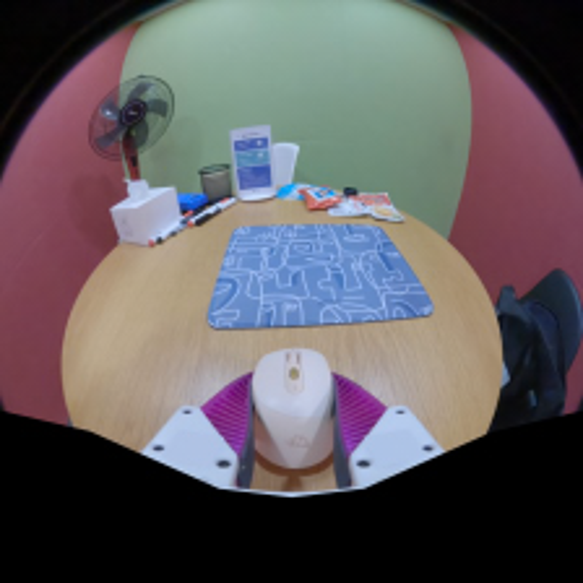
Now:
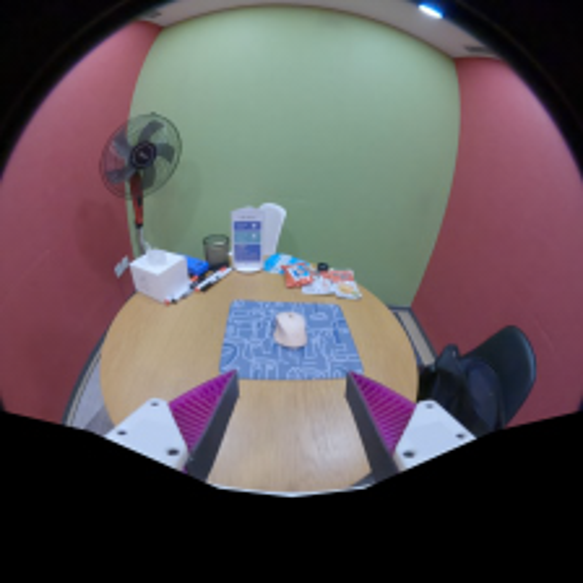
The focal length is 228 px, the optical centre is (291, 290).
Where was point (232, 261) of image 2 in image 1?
[237, 190]
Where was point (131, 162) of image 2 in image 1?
[121, 122]
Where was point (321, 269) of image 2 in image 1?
[348, 193]
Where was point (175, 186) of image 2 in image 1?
[174, 144]
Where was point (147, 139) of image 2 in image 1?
[136, 98]
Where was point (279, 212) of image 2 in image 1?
[291, 148]
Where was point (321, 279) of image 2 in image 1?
[350, 202]
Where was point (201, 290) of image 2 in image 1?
[196, 223]
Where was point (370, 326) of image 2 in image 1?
[425, 251]
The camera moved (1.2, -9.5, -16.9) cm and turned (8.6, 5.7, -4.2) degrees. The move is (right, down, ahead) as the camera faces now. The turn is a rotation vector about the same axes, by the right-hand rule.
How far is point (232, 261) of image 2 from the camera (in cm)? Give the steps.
In image 1: (237, 190)
Lens distortion: too large to triangulate
Depth by eye ≈ 76.0 cm
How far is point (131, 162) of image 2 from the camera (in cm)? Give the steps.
In image 1: (121, 122)
Lens distortion: too large to triangulate
Depth by eye ≈ 70.5 cm
